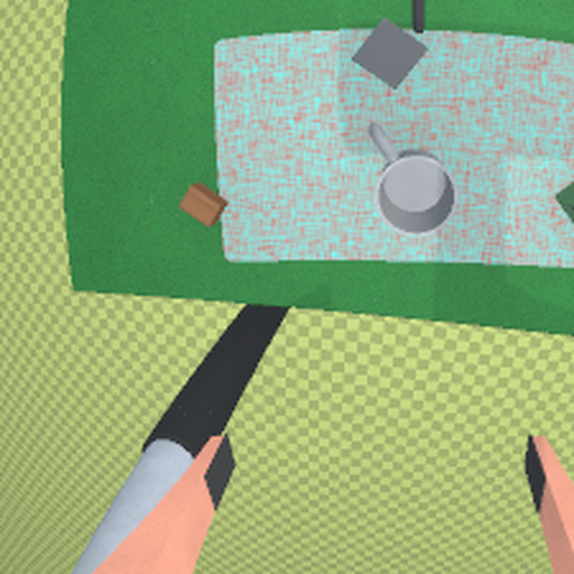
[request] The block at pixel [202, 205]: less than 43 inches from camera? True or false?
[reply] True.
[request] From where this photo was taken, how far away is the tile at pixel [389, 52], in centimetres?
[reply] ~42.8 centimetres.
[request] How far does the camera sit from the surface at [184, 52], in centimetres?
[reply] ~47.8 centimetres.
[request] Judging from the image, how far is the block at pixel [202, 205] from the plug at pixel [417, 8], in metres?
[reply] ~0.278 metres.
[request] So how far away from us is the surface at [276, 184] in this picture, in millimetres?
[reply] ~502 millimetres.
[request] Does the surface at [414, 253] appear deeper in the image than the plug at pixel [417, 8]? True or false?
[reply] True.
